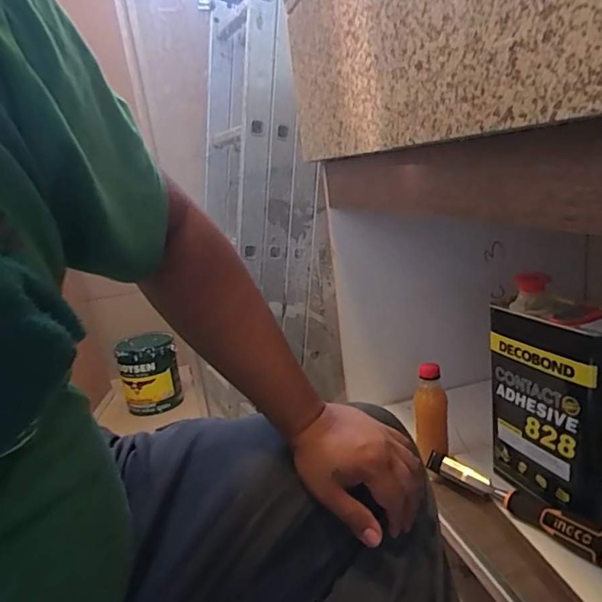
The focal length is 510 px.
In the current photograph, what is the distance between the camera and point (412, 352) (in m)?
0.98

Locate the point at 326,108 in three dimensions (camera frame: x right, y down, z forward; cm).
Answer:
(3.8, -27.8, 74.4)

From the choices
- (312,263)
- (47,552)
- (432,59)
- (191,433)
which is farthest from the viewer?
(312,263)

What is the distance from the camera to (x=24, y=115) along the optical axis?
0.24 metres

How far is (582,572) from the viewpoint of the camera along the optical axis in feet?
1.64

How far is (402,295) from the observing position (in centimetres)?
101.3

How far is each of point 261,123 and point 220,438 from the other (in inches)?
33.90

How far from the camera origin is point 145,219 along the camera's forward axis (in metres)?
0.37

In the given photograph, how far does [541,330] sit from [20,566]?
1.681ft

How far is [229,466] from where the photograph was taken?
1.560ft

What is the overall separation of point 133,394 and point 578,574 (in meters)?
1.24

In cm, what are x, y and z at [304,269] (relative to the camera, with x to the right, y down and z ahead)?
(0.9, -6.0, 98.4)

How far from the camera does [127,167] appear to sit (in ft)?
1.15

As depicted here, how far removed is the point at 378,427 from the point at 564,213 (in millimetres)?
253

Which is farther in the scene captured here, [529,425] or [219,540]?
[529,425]

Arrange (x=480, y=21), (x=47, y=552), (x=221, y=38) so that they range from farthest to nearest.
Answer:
(x=221, y=38) → (x=480, y=21) → (x=47, y=552)

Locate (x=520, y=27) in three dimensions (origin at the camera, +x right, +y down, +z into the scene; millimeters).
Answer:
(146, -181, 336)

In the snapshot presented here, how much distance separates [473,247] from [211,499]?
742 mm

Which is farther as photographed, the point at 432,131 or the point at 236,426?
the point at 236,426

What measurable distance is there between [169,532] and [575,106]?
0.43 m

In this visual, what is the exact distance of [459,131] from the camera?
1.391 feet

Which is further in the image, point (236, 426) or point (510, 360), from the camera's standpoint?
point (510, 360)

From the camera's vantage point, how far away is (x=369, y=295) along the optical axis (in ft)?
3.34
